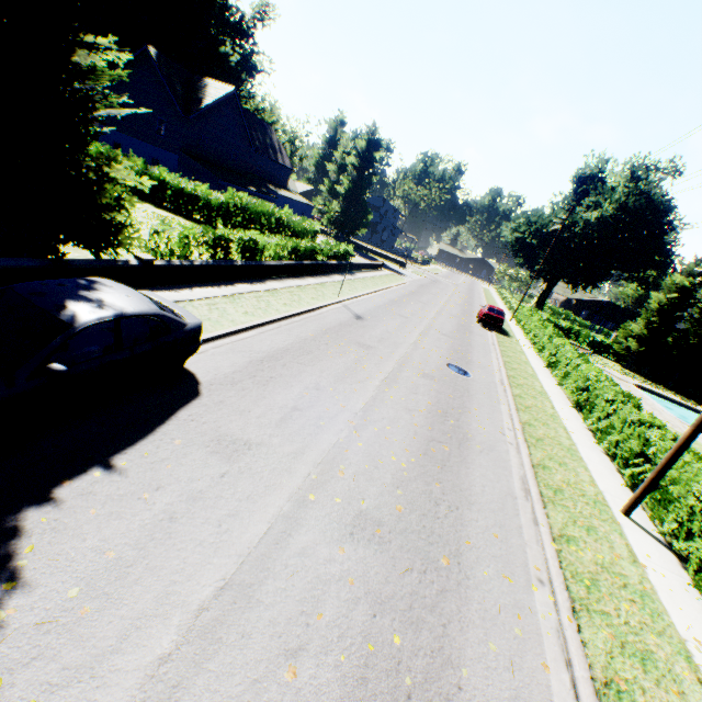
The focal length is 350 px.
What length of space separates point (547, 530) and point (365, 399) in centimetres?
485

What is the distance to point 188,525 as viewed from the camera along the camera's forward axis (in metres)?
4.53

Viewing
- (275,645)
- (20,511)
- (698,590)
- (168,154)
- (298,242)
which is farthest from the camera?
(168,154)

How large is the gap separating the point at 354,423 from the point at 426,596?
3843 millimetres

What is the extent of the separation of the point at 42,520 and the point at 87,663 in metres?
1.70

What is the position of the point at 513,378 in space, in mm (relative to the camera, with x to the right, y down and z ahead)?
(7635, 1311, 16453)

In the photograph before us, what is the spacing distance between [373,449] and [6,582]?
563 centimetres

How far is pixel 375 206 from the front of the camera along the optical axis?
79625 mm

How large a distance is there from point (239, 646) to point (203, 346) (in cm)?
682

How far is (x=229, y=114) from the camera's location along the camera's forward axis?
36312 millimetres

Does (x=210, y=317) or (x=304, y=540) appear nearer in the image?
(x=304, y=540)

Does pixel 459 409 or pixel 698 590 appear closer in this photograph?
pixel 698 590

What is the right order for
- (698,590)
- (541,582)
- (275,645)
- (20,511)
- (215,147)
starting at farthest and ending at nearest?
(215,147), (698,590), (541,582), (20,511), (275,645)

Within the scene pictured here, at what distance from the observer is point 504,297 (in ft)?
199

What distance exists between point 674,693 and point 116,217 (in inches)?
572

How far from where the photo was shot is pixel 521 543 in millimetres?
6508

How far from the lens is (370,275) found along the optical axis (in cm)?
3078

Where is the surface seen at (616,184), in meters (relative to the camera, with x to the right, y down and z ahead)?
(33.04, -20.64, 43.59)

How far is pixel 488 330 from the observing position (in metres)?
27.3

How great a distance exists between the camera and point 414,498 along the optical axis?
6559mm

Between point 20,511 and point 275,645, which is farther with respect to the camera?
point 20,511

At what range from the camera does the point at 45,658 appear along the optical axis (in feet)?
9.89

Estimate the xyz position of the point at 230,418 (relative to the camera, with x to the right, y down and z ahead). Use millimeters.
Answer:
(-2319, 1303, 6777)
